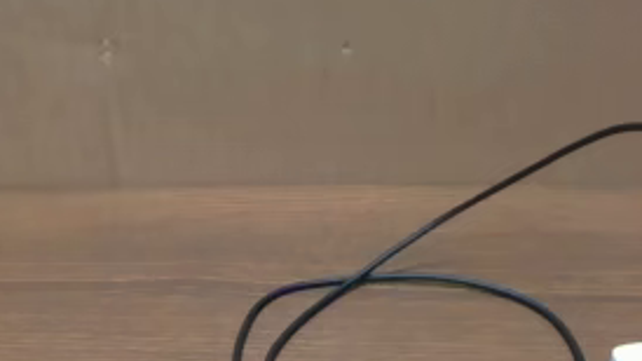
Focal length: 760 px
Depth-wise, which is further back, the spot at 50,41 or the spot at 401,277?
Of the pair the spot at 50,41 and the spot at 401,277, the one farther out is the spot at 50,41.
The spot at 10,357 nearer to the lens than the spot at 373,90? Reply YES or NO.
YES
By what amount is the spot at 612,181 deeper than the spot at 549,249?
Depth-wise, the spot at 612,181 exceeds the spot at 549,249 by 10.4 centimeters.
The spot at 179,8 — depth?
From the viewpoint of this photo, the spot at 179,8 is 58.7 centimeters away.
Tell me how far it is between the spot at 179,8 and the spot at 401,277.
The spot at 179,8 and the spot at 401,277 are 27.0 centimeters apart.
